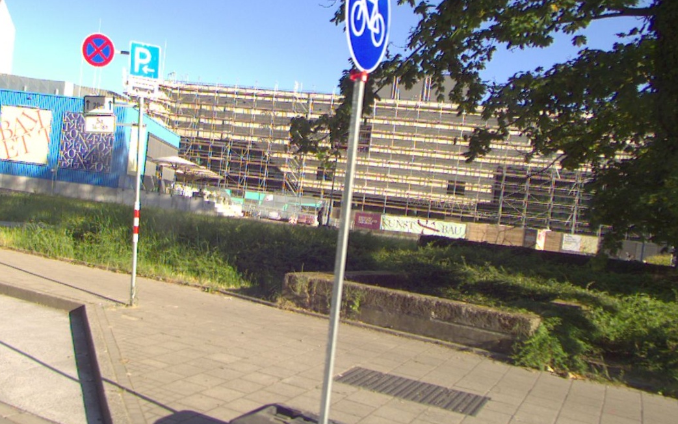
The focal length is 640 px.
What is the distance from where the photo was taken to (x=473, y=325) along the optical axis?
7.80m

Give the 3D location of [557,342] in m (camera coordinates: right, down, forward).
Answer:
(2.32, 1.37, 7.37)

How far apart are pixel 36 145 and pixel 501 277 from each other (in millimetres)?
46809

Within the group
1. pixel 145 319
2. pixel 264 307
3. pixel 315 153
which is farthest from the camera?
pixel 315 153

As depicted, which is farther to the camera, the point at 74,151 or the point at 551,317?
the point at 74,151

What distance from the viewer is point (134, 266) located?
431 inches

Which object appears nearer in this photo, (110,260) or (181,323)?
(181,323)

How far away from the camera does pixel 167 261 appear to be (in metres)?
11.2

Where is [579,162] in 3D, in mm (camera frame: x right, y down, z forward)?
(4626, -926, 13467)

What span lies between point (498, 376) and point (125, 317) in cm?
416

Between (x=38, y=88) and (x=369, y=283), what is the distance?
5382cm

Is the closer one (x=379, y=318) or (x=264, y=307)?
(x=379, y=318)

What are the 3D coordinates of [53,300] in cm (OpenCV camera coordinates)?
(-376, 112, 800)

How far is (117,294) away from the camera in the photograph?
855 cm

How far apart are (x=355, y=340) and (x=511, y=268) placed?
665cm

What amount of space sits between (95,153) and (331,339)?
4682 centimetres

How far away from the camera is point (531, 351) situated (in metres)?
7.38

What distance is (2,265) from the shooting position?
9896mm

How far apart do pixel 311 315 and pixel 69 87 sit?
177 ft

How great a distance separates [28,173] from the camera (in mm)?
49302

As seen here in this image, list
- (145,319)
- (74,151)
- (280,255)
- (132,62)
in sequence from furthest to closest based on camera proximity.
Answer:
(74,151)
(280,255)
(132,62)
(145,319)

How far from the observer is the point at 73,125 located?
49492mm

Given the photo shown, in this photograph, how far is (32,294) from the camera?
8167 mm
